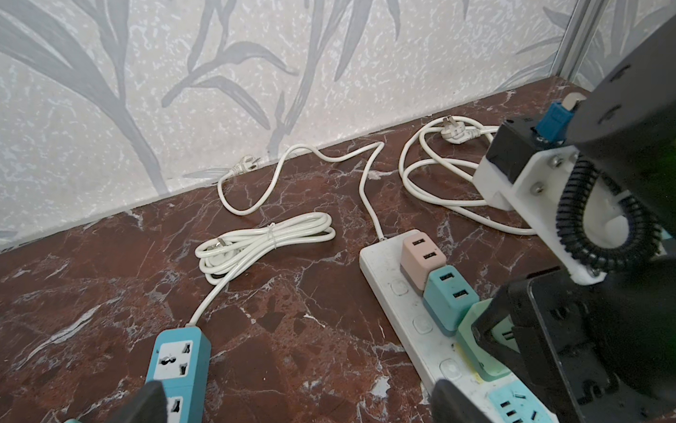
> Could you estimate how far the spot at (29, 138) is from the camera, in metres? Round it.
Estimated at 0.41m.
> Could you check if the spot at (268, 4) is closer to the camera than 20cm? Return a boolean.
False
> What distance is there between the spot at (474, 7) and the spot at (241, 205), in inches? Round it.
~19in
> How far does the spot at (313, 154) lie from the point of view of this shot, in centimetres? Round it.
56cm, roughly.
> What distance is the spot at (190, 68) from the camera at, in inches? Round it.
Estimated at 18in.
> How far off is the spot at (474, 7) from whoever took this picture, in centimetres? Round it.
57cm from the camera.
